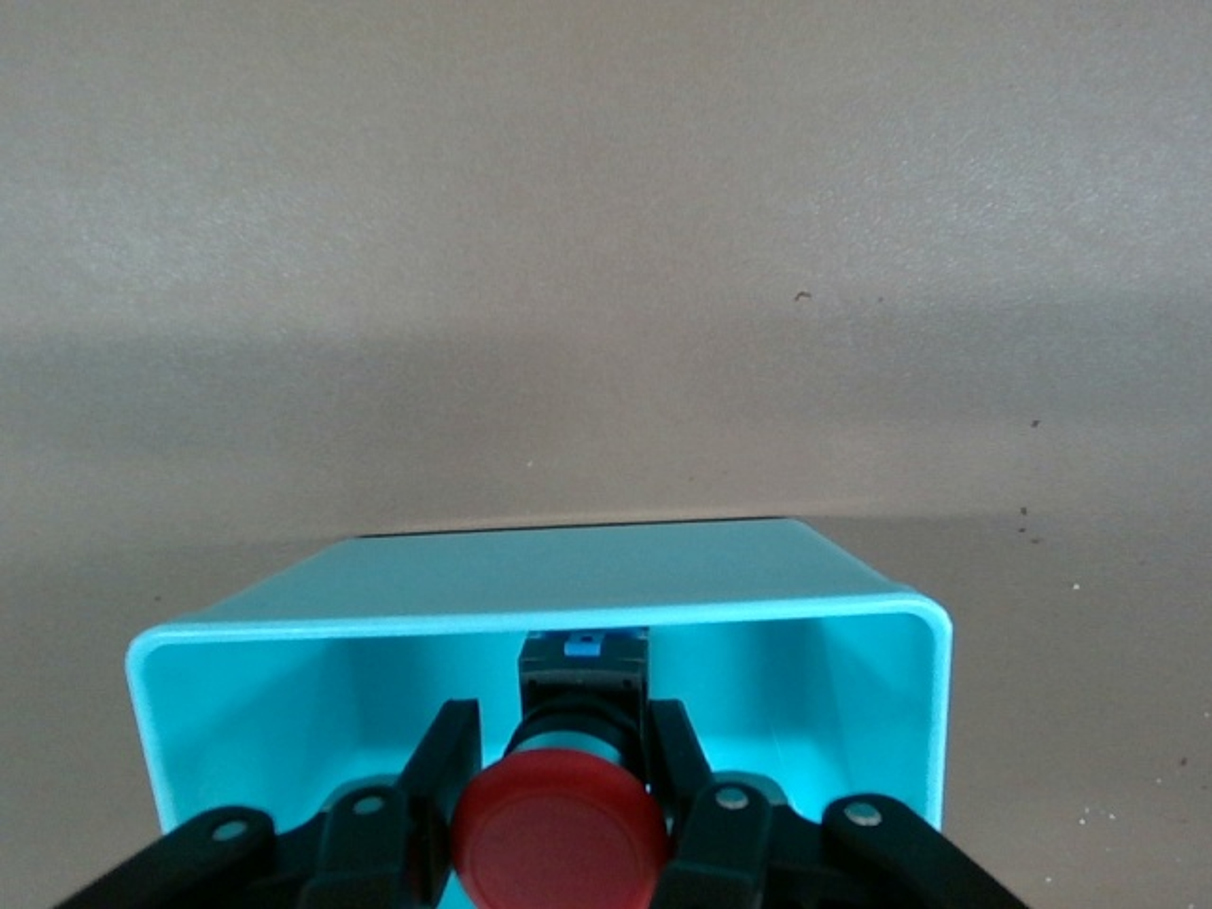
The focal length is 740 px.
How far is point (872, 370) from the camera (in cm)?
18.5
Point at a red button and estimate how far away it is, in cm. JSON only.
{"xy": [557, 828], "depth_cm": 11.9}
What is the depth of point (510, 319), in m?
0.183
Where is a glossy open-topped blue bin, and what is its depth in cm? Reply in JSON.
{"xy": [288, 692], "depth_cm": 17.3}
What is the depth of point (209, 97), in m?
0.173
